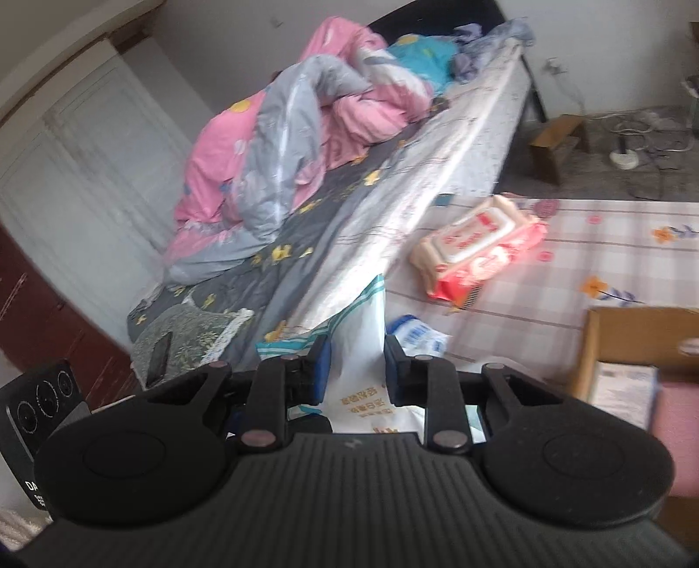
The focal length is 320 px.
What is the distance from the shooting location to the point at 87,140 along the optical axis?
1.833 m

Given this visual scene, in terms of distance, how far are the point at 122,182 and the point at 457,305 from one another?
2739 mm

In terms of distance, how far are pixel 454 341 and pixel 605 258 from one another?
244mm

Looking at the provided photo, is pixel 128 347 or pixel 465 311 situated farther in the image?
pixel 128 347

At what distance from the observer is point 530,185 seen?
119.5 centimetres

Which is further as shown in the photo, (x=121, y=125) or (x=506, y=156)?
(x=121, y=125)

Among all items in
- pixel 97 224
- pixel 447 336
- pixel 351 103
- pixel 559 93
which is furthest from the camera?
pixel 97 224

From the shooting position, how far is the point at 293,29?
184.6cm

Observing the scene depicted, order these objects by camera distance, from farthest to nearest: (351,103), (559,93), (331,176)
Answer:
(559,93), (331,176), (351,103)

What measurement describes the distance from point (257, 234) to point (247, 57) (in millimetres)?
2219

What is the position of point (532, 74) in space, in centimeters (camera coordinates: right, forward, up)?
(94.0, 130.9, 101.6)

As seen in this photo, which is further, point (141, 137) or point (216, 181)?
point (141, 137)

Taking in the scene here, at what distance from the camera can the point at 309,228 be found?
82.2cm

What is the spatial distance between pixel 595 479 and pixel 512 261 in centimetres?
44.7

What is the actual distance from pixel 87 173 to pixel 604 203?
9.874ft

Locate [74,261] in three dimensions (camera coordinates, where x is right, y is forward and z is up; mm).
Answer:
(-2210, 1872, 46)

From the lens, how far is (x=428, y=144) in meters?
0.797

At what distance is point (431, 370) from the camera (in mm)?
89

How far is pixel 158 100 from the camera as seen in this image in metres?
2.648

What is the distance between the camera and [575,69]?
1129mm

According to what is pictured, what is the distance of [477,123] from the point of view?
30.92 inches

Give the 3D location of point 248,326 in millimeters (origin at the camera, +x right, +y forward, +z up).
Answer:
(-219, 643, -121)

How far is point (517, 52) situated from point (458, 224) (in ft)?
3.831
